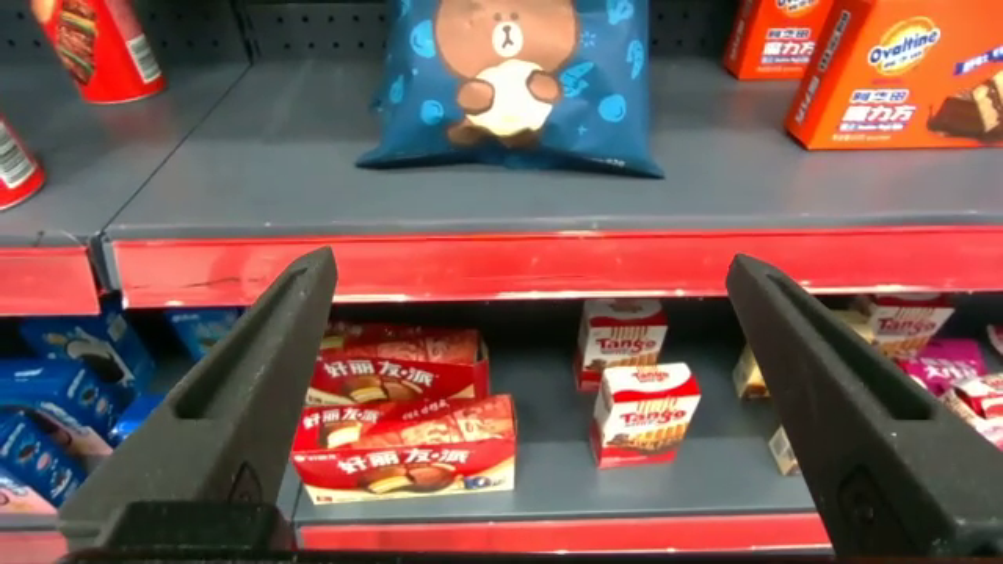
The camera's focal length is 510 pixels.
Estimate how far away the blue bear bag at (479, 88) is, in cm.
33.6
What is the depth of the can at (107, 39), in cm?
40.2
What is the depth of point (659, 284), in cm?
31.1
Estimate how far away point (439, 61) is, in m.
0.32
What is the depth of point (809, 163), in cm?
35.9
